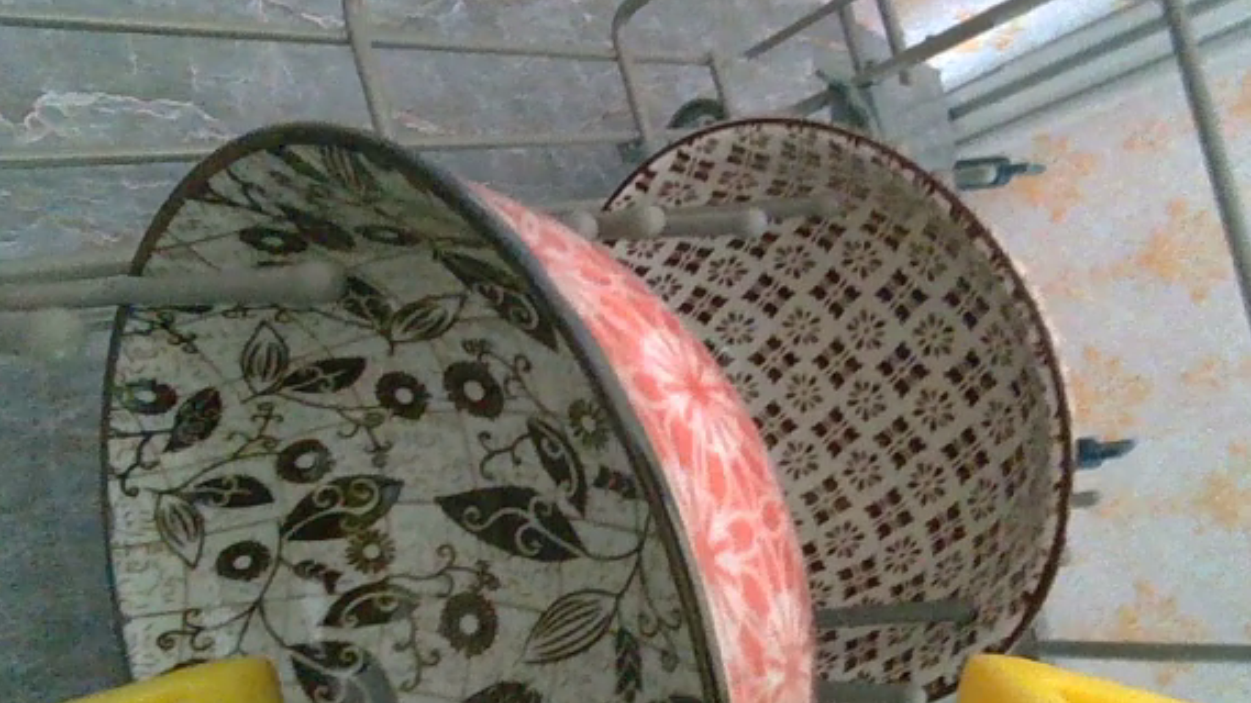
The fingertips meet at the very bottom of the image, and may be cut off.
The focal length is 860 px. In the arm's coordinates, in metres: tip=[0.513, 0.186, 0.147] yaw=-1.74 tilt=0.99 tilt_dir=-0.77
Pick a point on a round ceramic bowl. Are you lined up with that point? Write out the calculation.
Round ceramic bowl: pixel (412, 559)
Going straight down, the gripper lands at: (621, 698)
Gap right in the picture ~ 0.007 m (measured in the arm's xy plane; from this camera angle, the point appears left of the landing spot)
Gap up in the picture ~ 0.020 m
Picture right, in the arm's axes = (cos(yaw), sin(yaw)) = (cos(-1.74), sin(-1.74)) = (-0.168, -0.986)
Picture up, in the arm's axes = (-sin(yaw), cos(yaw)) = (0.986, -0.168)
Move = gap right * picture right + gap up * picture up = 0.007 * (-0.168, -0.986) + 0.020 * (0.986, -0.168) = (0.019, -0.010) m
New position = tip + move = (0.513, 0.186) + (0.019, -0.010) = (0.532, 0.176) m
Length of the move = sqrt(0.019**2 + (-0.010)**2) = 0.021 m
Lined up (within 0.02 m)? 0.021 >= 0.02, so no
